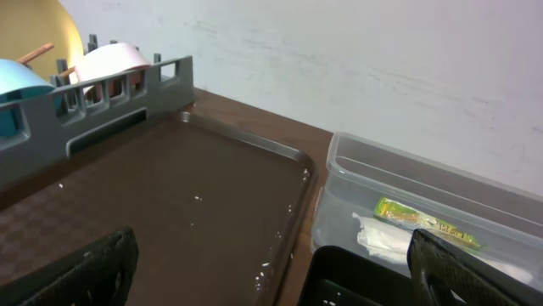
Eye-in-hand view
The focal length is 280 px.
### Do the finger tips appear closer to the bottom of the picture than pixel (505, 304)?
No

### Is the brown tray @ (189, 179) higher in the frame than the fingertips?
Yes

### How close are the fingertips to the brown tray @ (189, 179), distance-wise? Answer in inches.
Approximately 11.8 inches

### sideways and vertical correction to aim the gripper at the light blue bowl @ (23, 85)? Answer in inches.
9.9 inches left and 0.7 inches up

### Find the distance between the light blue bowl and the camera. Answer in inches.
Approximately 10.9 inches

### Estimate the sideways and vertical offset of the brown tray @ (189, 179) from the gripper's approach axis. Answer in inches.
4.3 inches left and 4.7 inches down

